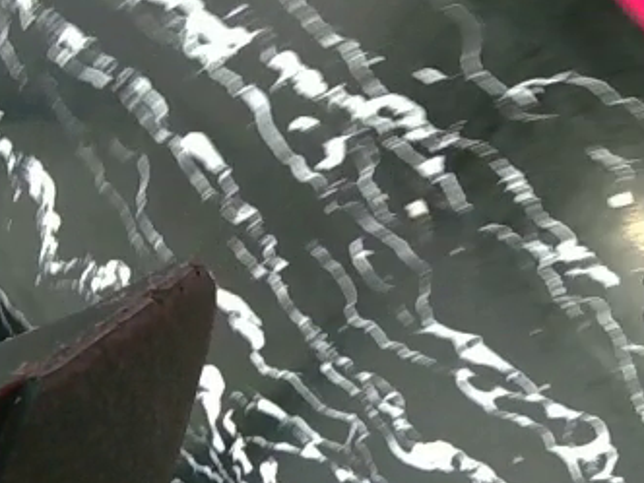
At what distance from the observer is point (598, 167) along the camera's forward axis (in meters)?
0.289

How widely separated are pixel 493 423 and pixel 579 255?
9.3 centimetres

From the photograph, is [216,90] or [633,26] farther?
[216,90]

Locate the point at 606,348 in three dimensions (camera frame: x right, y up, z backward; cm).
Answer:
(11.9, -4.5, -30.6)

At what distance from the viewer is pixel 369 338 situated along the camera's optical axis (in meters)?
0.370

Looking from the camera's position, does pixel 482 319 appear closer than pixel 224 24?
Yes

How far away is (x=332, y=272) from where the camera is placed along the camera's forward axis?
372 mm

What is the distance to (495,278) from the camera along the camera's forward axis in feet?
1.070

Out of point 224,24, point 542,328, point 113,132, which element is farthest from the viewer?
point 113,132

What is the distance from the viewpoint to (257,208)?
0.386 m

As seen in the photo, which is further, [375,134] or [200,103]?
[200,103]

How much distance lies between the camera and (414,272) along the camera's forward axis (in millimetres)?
347

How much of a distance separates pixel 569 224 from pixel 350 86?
0.379ft

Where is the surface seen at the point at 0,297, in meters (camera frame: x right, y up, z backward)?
(-0.200, -0.034, -0.514)

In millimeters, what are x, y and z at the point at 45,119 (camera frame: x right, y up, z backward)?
(-155, 70, -452)

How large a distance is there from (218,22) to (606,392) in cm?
24.8

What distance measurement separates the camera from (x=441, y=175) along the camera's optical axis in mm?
327

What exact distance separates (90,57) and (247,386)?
0.196 m

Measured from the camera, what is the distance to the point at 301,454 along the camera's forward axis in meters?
0.413

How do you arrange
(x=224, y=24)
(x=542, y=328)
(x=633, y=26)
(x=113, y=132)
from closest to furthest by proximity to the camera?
(x=633, y=26) → (x=542, y=328) → (x=224, y=24) → (x=113, y=132)

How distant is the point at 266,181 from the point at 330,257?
4.9 cm

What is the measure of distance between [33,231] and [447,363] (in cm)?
27.0

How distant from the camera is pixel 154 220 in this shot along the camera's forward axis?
0.427m
